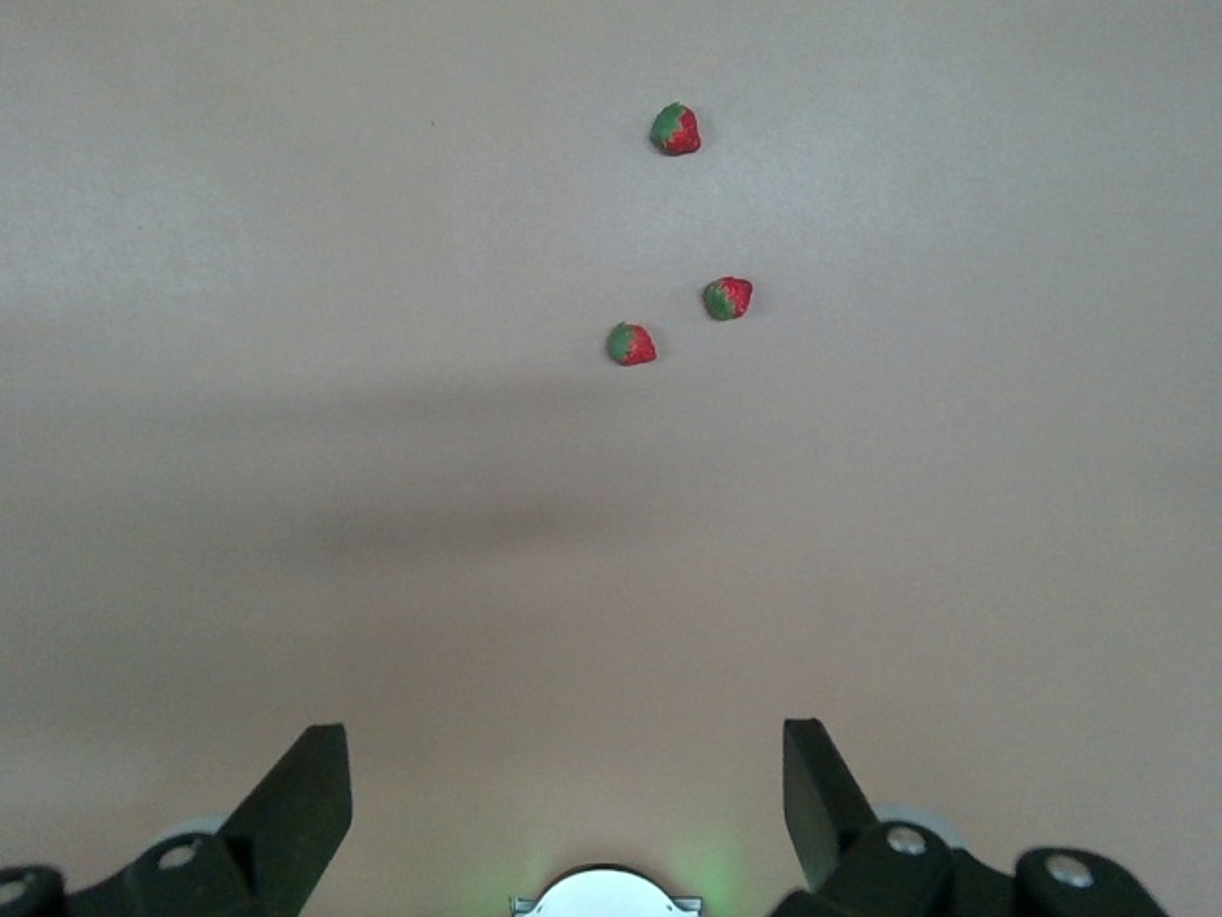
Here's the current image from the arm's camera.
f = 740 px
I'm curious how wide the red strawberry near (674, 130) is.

0.036 meters

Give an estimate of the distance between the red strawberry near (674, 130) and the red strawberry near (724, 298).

0.125 meters

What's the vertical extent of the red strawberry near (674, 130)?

0.024 meters

